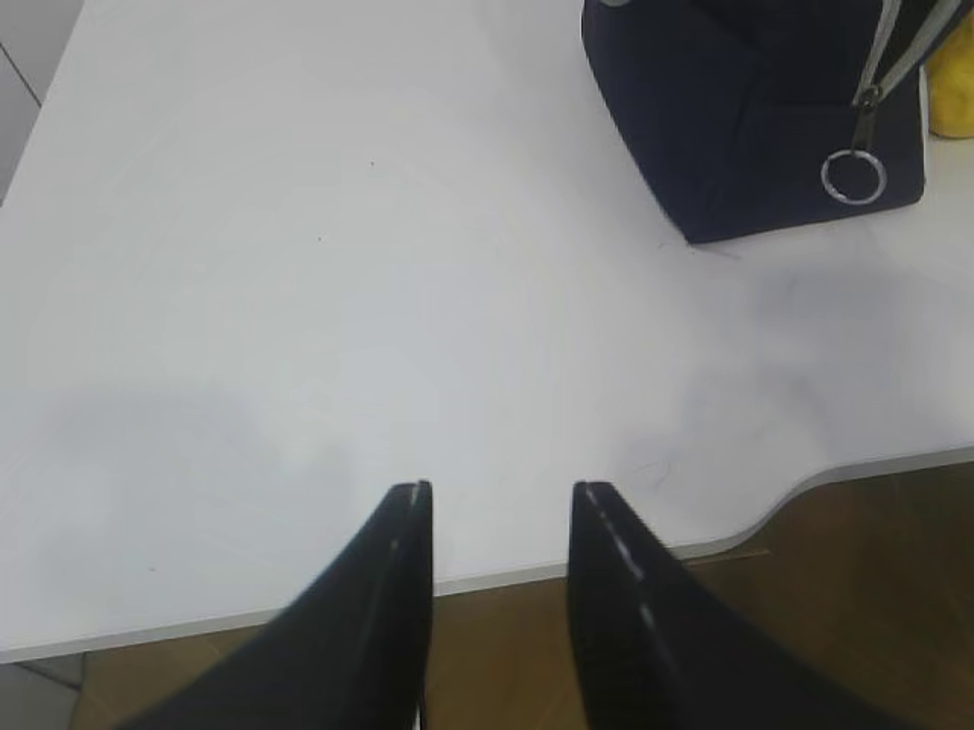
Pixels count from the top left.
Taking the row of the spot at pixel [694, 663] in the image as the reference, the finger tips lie above it.
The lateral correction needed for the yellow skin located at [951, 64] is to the right.
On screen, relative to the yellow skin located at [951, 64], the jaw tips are lower.
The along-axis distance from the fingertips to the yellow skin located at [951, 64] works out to 32.8 centimetres.
